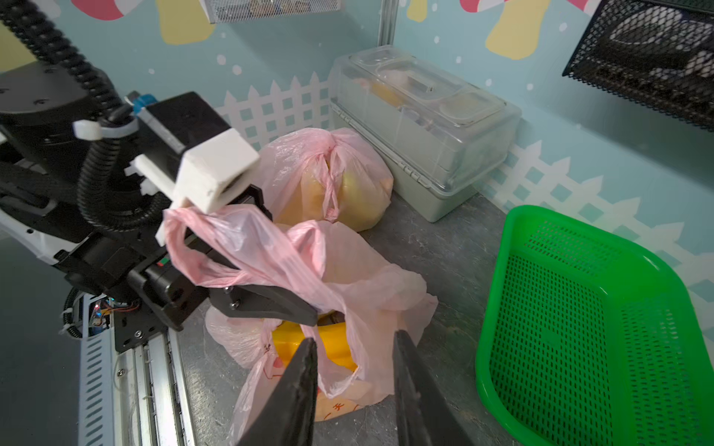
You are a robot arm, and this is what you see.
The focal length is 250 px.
Which has the lower depth value, the green basket located at (502, 348) or pixel (257, 109)?
Answer:
The green basket located at (502, 348).
how far is it the green basket located at (502, 348) to pixel (257, 109)
Roughly is fine.
Answer:
Approximately 752 millimeters.
For this image, is pixel (174, 297) less than 300 millimeters away from the camera?
Answer:
Yes.
